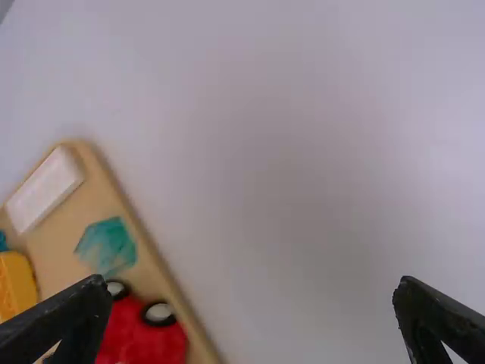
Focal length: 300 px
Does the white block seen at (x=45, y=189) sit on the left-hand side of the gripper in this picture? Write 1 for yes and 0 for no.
1
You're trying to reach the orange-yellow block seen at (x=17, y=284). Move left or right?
Left
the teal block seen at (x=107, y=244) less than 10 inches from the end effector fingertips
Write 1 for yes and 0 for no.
1
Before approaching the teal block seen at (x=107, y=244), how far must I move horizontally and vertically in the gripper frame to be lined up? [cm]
10.1 centimetres left, 5.8 centimetres down
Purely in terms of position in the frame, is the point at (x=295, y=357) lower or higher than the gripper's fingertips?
Lower
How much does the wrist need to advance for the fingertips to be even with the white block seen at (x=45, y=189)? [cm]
14.5 centimetres
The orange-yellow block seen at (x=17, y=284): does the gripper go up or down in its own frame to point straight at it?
Down
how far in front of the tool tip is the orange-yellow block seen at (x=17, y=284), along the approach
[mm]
134 millimetres
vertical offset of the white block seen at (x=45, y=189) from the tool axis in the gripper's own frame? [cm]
3.7 centimetres down
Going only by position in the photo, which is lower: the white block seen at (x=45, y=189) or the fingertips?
The fingertips
